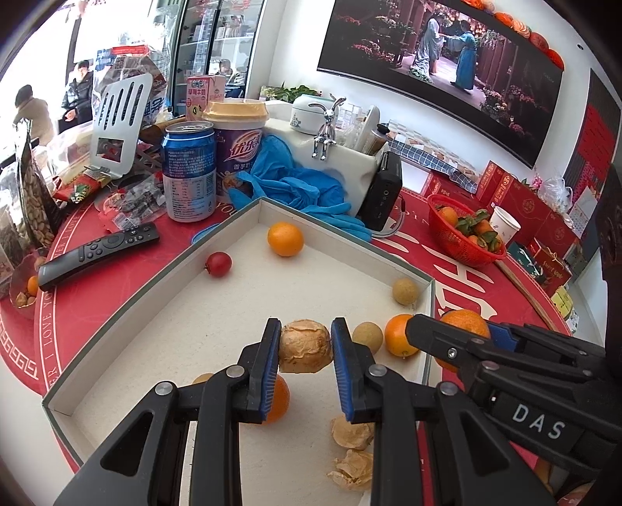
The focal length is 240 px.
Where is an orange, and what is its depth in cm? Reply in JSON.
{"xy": [286, 239], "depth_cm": 22.5}
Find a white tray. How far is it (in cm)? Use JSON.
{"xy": [189, 324], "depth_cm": 16.7}
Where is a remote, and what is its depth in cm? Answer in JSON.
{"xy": [145, 236], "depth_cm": 21.1}
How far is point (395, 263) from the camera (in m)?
0.23
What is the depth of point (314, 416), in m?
0.14
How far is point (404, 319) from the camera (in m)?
0.18
